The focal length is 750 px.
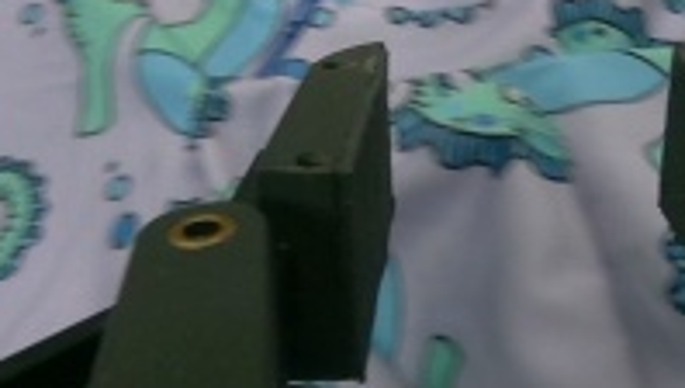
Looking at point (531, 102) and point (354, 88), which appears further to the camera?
point (531, 102)

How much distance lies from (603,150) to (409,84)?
1.80 inches

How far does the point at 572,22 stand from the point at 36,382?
0.416ft

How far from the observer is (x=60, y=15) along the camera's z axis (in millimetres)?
213

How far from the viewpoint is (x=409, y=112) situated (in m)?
0.161

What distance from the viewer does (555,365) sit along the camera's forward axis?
0.441ft

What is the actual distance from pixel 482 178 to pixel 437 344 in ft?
0.114

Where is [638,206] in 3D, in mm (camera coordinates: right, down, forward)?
(58, 3, 141)

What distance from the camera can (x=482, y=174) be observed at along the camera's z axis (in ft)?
0.505

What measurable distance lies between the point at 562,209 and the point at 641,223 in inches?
0.62

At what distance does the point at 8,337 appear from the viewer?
0.179m

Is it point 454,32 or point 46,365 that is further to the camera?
point 454,32

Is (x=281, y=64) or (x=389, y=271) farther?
(x=281, y=64)

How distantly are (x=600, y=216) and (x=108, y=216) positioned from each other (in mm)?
109

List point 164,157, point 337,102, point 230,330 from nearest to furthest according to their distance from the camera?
1. point 230,330
2. point 337,102
3. point 164,157

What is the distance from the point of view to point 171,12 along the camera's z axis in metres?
0.202

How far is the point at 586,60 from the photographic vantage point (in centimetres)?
15.5

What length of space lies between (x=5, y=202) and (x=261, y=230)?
0.468 feet

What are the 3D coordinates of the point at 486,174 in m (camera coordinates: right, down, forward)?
(0.030, -0.004, 0.154)

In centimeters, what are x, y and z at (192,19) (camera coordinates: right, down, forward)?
(-3.8, -4.5, 20.0)

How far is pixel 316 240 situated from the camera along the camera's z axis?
8.1 centimetres

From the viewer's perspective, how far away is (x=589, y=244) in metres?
0.142

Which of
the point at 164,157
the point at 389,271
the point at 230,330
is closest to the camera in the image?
the point at 230,330
